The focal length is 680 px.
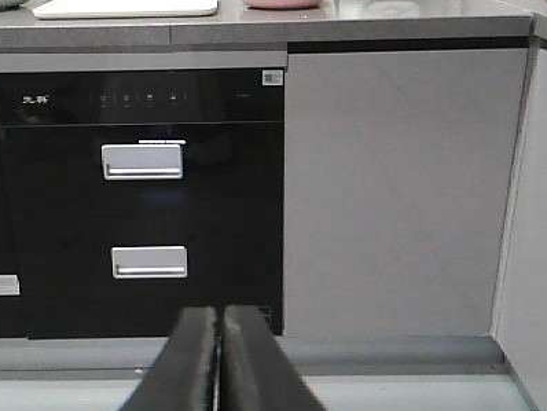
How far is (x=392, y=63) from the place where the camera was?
52.27 inches

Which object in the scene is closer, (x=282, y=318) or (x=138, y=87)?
(x=138, y=87)

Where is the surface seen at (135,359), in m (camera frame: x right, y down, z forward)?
(-0.326, 0.364, 1.599)

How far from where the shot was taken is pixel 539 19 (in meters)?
1.287

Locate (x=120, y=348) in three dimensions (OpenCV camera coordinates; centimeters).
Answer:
(-35.8, 33.5, 158.2)

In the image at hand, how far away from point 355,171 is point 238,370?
1335mm

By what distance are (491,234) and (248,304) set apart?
0.543 m

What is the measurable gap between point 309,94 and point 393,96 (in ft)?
0.536

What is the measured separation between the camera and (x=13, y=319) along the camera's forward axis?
152.7 cm

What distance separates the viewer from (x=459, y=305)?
156.6 cm

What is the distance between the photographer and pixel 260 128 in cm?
136.9

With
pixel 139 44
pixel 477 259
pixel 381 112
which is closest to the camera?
pixel 139 44

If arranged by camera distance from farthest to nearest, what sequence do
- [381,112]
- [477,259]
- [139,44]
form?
1. [477,259]
2. [381,112]
3. [139,44]

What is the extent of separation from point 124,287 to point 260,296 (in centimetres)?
30.5

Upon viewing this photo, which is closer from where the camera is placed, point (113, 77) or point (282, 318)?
point (113, 77)

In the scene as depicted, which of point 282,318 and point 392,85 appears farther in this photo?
point 282,318

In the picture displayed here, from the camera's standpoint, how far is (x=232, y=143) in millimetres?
1380

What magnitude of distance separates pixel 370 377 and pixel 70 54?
0.974 meters

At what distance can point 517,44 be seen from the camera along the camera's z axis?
1326 mm

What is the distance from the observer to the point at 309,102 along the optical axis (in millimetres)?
1351

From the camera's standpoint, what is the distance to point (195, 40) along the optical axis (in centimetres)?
128.1

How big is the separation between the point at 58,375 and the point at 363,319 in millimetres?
723

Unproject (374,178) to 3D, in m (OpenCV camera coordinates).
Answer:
(0.206, -0.057, 1.424)
